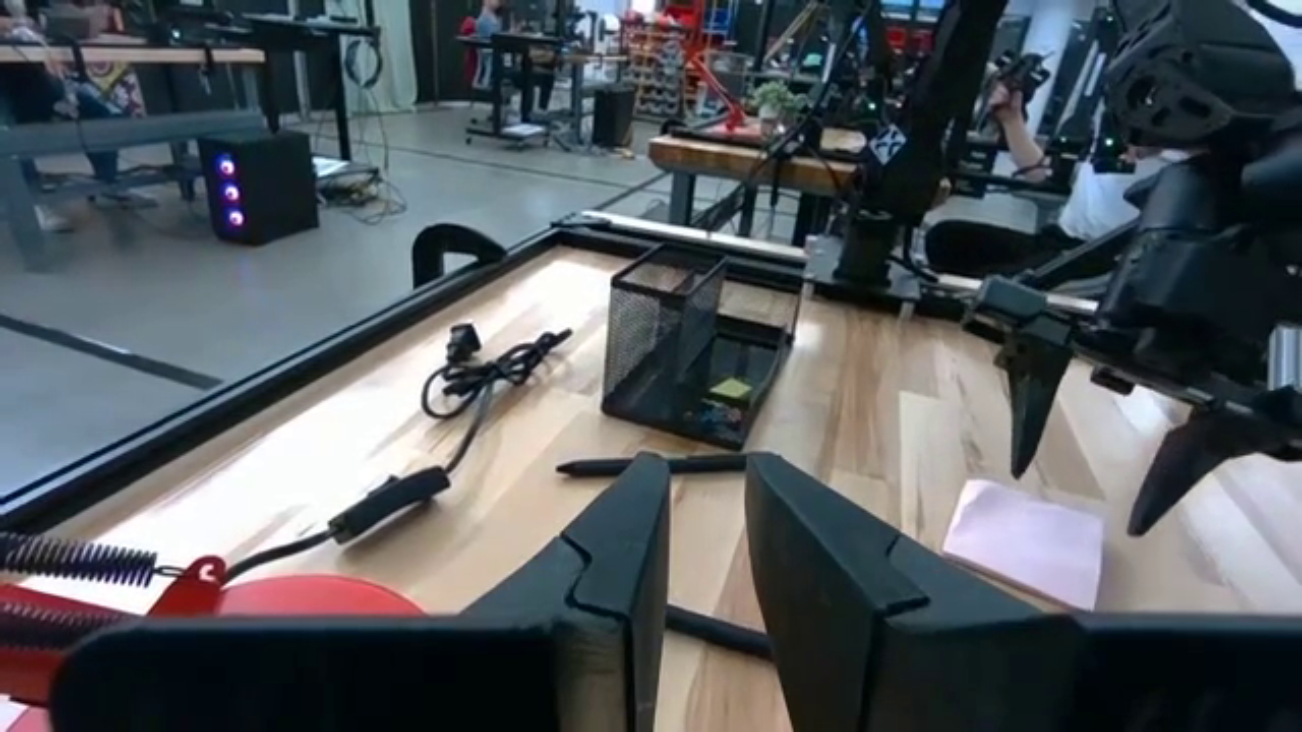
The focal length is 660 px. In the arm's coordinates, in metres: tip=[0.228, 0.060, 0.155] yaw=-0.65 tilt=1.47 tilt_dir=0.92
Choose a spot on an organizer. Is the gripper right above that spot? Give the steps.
Organizer: at (680, 297)
Where the gripper would land: below the picture
Gap right in the picture ≈ 0.010 m
Gap up in the picture ≈ 0.319 m
Picture right, in the arm's axes = (cos(yaw), sin(yaw)) = (cos(-0.65), sin(-0.65)) = (0.796, -0.605)
Picture up, in the arm's axes = (-sin(yaw), cos(yaw)) = (0.605, 0.796)
Move = gap right * picture right + gap up * picture up = 0.010 * (0.796, -0.605) + 0.319 * (0.605, 0.796) = (0.201, 0.248) m
New position = tip + move = (0.228, 0.060) + (0.201, 0.248) = (0.429, 0.308) m
Length of the move = sqrt(0.201^2 + 0.248^2) = 0.319 m
Lined up (within 0.02 m)? 0.319 >= 0.02, so no
